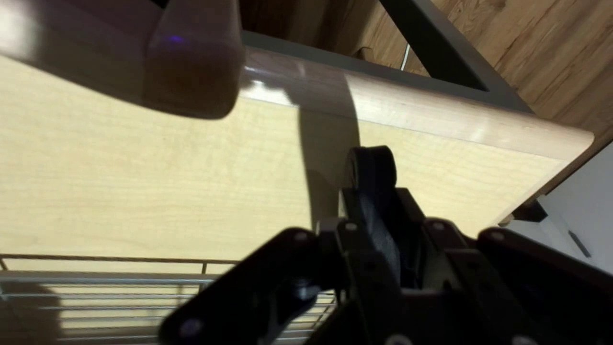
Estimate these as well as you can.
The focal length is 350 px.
For this image, is the camera closer to pixel (417, 122) or not, when compared with pixel (586, 227)? Return a boolean.
Answer: True
Relative to the camera, is pixel (388, 134) farther off than pixel (483, 50)? Return a boolean.
Answer: False
In this image, is pixel (118, 320) over 720 mm away from the camera? Return a boolean.
Answer: False
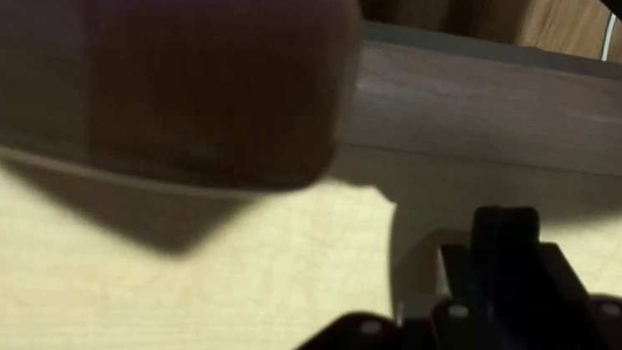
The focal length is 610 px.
For this image, is the camera closer to pixel (305, 147) or not, when compared with pixel (568, 227)? Return a boolean.
Answer: True
Relative to the camera, is pixel (163, 306) farther off than pixel (7, 174)? Return a boolean.
Answer: True
In this image, is pixel (169, 280) over 100 mm away from the camera? Return a boolean.
Answer: True
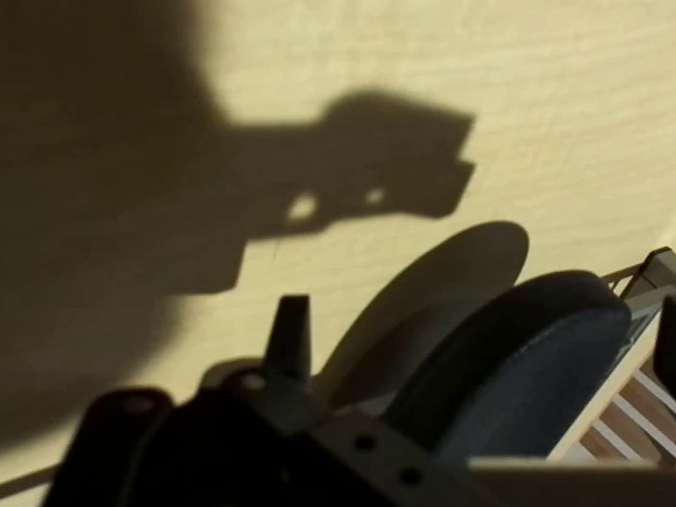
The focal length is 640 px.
For this image, is the camera closer to pixel (549, 298) or not, when compared with pixel (665, 291)? Return a boolean.
Answer: True
Relative to the camera, is pixel (645, 378) farther off than pixel (348, 237)? Return a boolean.
Answer: True
In this image, is pixel (182, 202) over 100 mm away from the camera? Return a boolean.
Answer: True
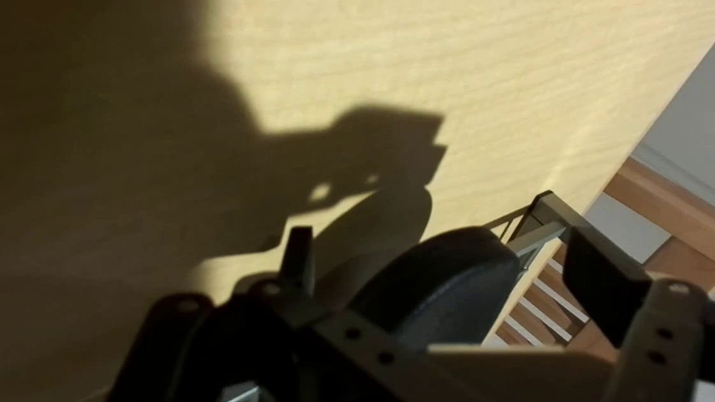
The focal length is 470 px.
For this image, is the camera closer to pixel (529, 244) or not, when compared with pixel (538, 357)? Return a boolean.
Answer: False
Relative to the camera, is pixel (7, 208) farther off than pixel (343, 79)? Return a boolean.
Answer: False
In this image, is pixel (248, 41) over 200 mm away from the camera? Return a boolean.
Answer: False
